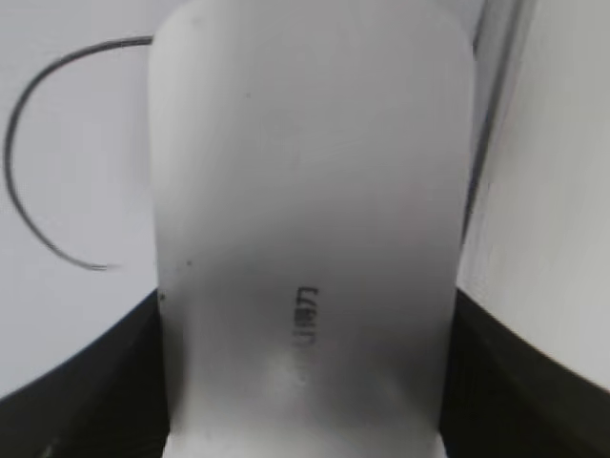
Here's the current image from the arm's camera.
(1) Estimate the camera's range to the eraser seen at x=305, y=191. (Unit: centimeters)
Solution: 9.1
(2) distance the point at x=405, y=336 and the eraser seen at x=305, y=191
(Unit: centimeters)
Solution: 3.8
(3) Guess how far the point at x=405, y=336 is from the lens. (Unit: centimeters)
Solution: 9.9
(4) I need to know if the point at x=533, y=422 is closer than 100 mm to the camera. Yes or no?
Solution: Yes
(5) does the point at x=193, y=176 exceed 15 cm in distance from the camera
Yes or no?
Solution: No
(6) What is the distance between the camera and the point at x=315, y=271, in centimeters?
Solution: 9.5
